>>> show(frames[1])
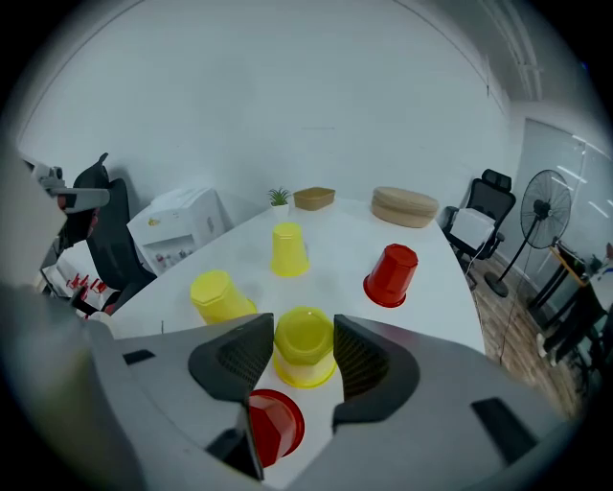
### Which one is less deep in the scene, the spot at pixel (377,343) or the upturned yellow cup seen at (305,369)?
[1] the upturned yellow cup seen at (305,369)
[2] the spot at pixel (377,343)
[2] the spot at pixel (377,343)

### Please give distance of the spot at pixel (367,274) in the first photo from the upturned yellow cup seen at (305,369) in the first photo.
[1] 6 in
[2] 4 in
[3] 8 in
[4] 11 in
[3] 8 in

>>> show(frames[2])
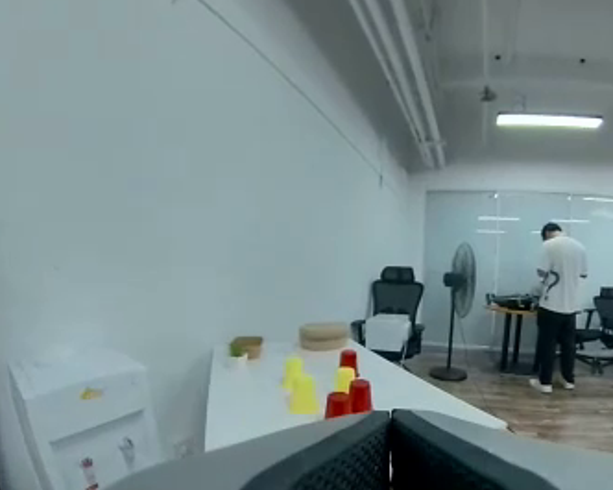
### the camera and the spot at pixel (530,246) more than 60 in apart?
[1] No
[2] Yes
[2] Yes

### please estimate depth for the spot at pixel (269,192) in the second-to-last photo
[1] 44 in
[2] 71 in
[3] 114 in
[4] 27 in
[4] 27 in

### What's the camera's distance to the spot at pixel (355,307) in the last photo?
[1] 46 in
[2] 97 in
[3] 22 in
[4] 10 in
[2] 97 in

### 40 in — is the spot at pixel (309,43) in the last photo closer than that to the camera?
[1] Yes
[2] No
[2] No

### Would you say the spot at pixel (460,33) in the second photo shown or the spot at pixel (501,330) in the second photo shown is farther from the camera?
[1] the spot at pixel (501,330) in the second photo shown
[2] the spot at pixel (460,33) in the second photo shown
[1] the spot at pixel (501,330) in the second photo shown

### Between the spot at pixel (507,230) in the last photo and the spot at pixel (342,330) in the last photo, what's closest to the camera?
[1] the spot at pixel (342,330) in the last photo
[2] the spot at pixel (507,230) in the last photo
[1] the spot at pixel (342,330) in the last photo

